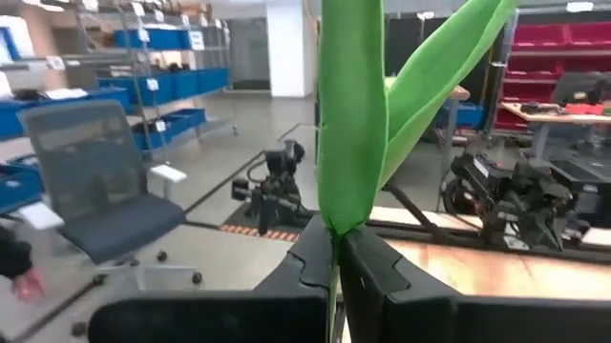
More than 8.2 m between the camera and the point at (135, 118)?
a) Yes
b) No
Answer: b
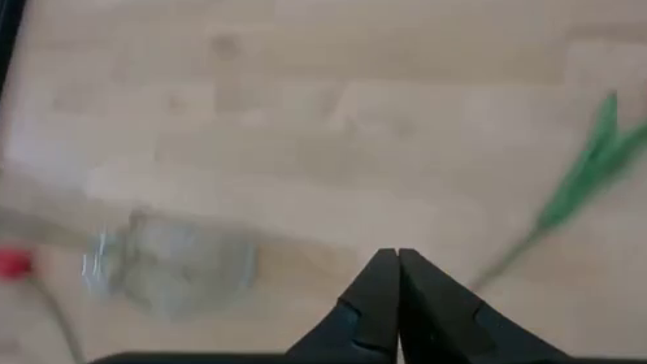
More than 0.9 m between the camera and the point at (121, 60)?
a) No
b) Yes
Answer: a
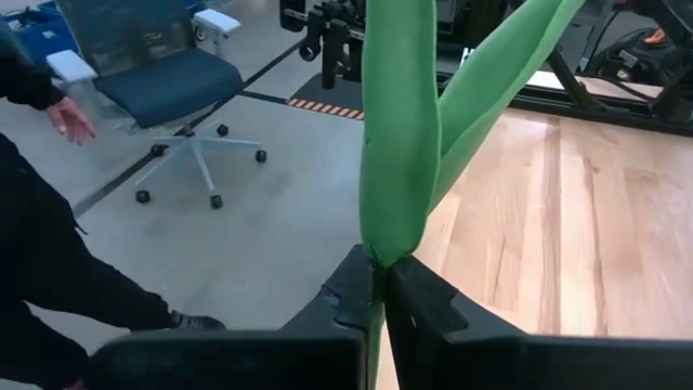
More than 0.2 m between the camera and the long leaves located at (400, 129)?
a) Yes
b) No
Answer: b
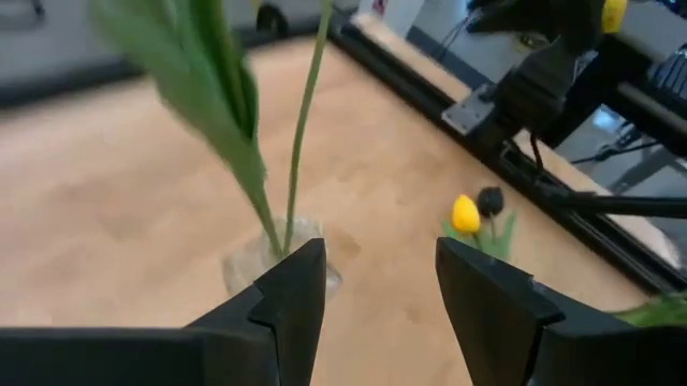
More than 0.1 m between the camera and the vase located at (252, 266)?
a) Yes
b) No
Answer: a
